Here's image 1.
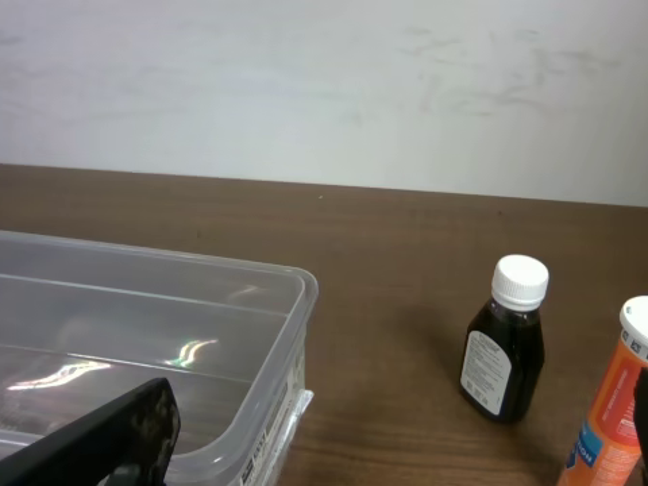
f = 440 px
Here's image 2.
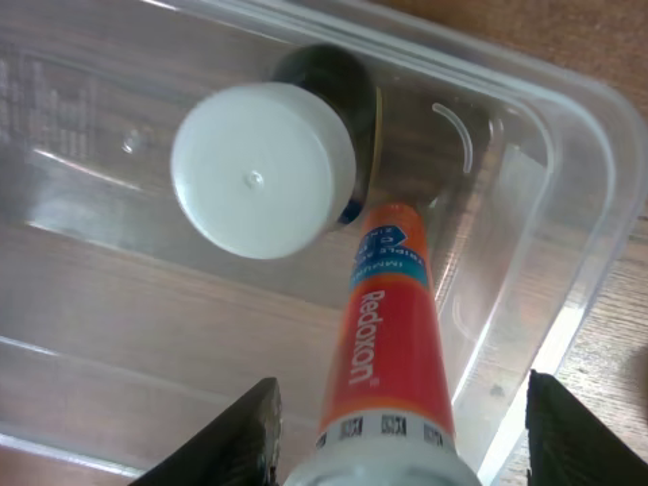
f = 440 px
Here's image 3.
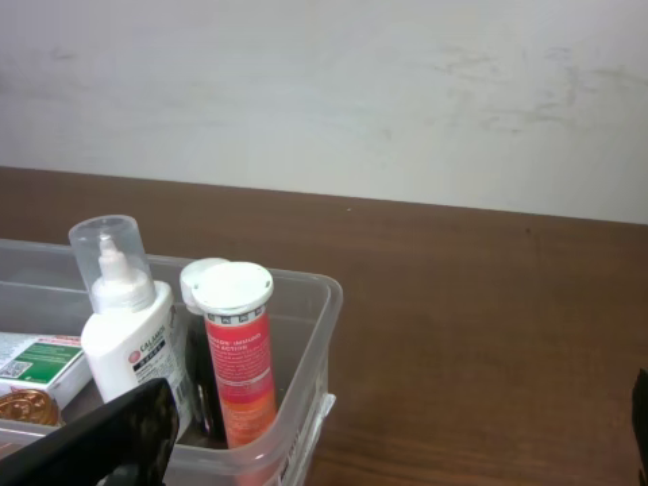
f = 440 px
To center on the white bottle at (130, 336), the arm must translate left.
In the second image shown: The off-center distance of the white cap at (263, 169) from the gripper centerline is 2.0 cm left.
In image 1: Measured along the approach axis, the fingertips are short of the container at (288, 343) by 10.2 cm.
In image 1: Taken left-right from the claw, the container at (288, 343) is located 4.9 cm left.
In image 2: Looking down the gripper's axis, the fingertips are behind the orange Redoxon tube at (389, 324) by 1.0 cm.
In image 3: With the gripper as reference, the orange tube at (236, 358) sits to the left.
